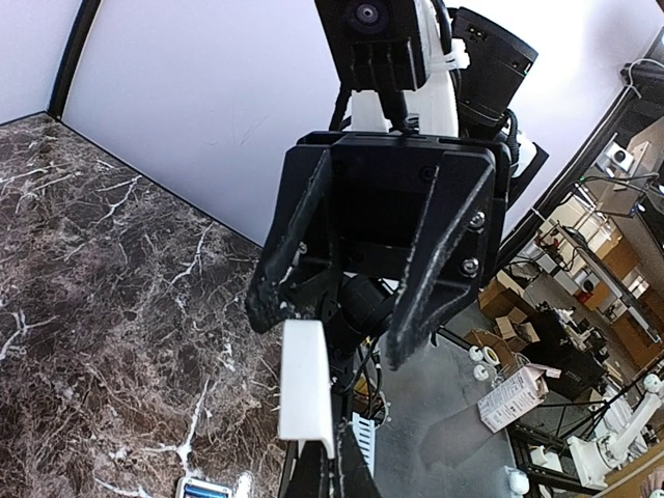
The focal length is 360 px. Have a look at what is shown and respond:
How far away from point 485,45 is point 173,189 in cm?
67.8

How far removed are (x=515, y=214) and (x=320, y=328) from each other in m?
0.689

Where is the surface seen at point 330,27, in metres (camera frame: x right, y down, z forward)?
(0.003, -0.079, 0.110)

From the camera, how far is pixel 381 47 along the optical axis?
110 mm

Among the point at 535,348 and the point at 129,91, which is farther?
the point at 535,348

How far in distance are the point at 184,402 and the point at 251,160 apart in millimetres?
461

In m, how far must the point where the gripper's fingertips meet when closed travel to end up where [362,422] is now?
0.427

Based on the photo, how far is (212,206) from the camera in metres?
0.713

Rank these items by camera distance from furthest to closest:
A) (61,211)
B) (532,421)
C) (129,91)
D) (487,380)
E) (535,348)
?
1. (535,348)
2. (532,421)
3. (487,380)
4. (129,91)
5. (61,211)

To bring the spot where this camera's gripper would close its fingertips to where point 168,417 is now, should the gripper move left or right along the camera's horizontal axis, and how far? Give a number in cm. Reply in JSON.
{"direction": "left", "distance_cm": 16.7}

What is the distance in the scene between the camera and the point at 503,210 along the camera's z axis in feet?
0.462

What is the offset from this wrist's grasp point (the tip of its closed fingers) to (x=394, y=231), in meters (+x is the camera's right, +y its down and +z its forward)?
(0.030, -0.062, 0.067)

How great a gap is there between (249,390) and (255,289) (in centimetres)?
35.0

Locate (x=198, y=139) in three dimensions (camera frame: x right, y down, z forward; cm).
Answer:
(-24.6, -21.8, 65.1)

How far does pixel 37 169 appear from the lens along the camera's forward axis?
0.452 meters

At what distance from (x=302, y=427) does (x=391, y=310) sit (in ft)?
1.374

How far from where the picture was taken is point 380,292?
479 mm

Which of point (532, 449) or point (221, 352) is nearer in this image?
point (221, 352)

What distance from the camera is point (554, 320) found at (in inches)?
118.35

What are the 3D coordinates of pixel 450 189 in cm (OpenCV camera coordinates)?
(4.3, -2.0, 11.4)

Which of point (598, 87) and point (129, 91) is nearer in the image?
point (598, 87)

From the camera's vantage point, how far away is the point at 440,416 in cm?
57.0

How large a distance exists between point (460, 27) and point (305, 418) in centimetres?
20.6

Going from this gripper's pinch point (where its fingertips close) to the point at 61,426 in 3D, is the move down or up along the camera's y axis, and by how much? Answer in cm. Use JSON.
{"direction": "down", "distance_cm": 11.3}

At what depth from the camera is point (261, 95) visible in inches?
23.71

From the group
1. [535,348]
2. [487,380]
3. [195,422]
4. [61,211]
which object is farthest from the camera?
[535,348]

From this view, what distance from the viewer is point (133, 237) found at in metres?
0.491
